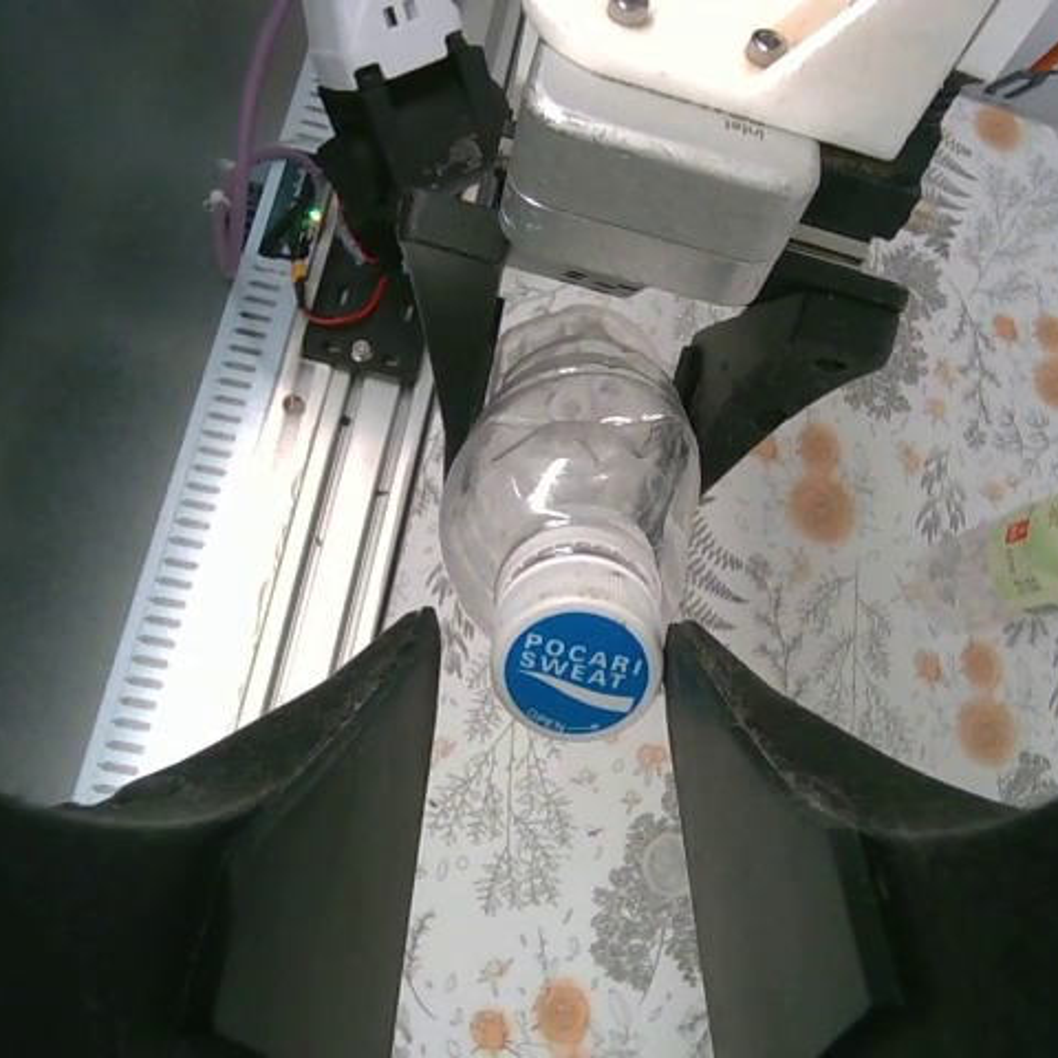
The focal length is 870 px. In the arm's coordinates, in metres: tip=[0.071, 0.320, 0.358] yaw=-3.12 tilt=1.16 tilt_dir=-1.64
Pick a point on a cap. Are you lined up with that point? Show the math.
Cap: at (578, 662)
Going straight down, the gripper lands at: (549, 636)
Error right in the image ≈ 0.004 m
Error up in the image ≈ -0.005 m
Image right, in the arm's axes = (cos(yaw), sin(yaw)) = (cos(-3.12), sin(-3.12)) = (-1.000, -0.022)
Image up, in the arm's axes = (-sin(yaw), cos(yaw)) = (0.022, -1.000)
Move = error right × image right + error up × image up = 0.004 × (-1.000, -0.022) + (-0.005) × (0.022, -1.000) = (-0.004, 0.005) m
Target = tip + move = (0.071, 0.320) + (-0.004, 0.005) = (0.067, 0.325) m
Length of the move = √((-0.004)² + 0.005²) = 0.006 m
Lined up (within 0.02 m)? 0.006 < 0.02, so yes
